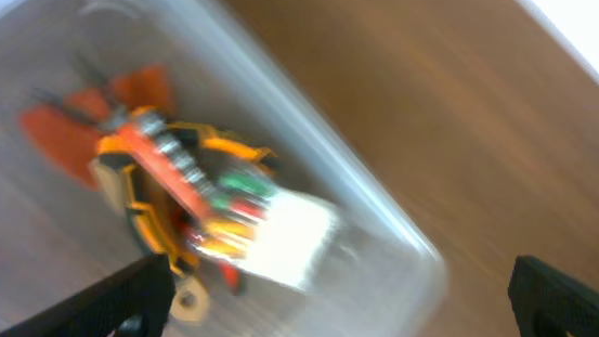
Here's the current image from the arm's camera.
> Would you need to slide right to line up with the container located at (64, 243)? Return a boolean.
false
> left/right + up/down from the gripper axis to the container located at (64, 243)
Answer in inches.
left by 7.6 / down by 3.8
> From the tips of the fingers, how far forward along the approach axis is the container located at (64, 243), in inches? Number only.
4.8
